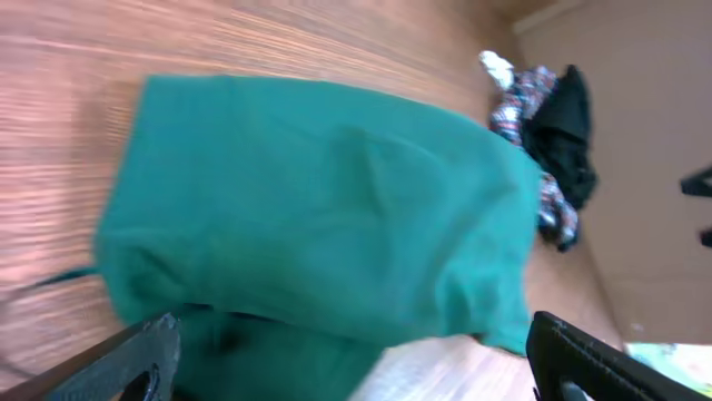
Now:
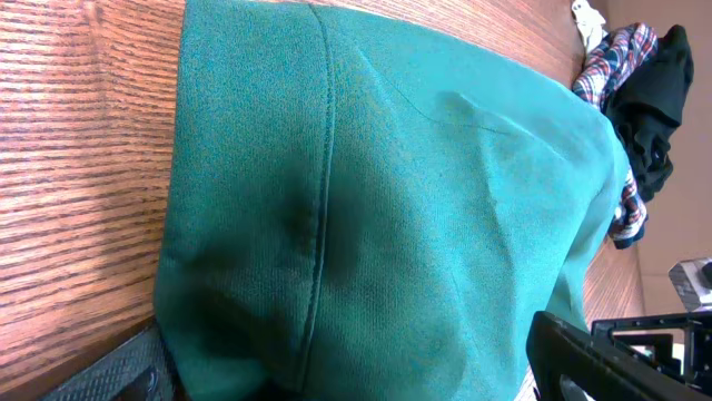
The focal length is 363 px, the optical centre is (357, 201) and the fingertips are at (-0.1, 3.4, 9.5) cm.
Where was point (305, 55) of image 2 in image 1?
[215, 109]
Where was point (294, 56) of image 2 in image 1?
[207, 110]
